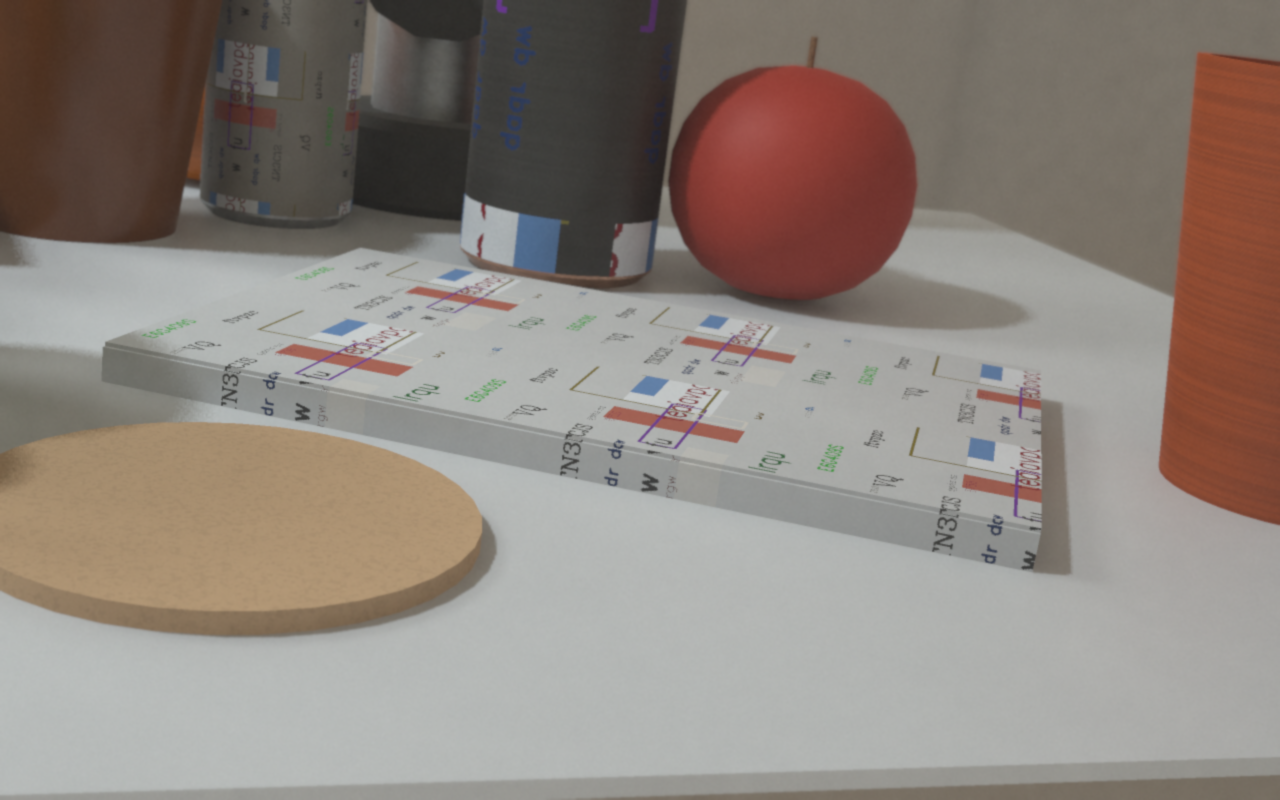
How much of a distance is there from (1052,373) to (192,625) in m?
0.315

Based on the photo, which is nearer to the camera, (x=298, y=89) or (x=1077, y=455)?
(x=1077, y=455)

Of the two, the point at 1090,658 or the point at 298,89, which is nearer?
the point at 1090,658

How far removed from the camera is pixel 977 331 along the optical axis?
0.530 metres

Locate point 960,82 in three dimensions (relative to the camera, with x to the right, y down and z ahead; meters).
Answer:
(0.886, -0.878, 4.354)

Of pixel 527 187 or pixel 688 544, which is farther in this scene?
pixel 527 187

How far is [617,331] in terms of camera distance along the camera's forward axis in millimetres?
426

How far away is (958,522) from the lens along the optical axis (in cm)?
31.6

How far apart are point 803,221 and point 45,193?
23.3cm

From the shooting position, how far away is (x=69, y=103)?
46.6 centimetres

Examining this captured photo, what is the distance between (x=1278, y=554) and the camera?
0.345 meters

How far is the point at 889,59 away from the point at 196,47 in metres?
3.817

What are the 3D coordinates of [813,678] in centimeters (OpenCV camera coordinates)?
(2.8, 4.5, 25.5)

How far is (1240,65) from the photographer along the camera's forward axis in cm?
34.9

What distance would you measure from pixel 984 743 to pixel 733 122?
0.299m

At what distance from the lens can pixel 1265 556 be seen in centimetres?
34.3

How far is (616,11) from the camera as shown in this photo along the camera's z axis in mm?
486

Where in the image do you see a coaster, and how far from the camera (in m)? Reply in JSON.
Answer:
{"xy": [227, 528], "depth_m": 0.273}
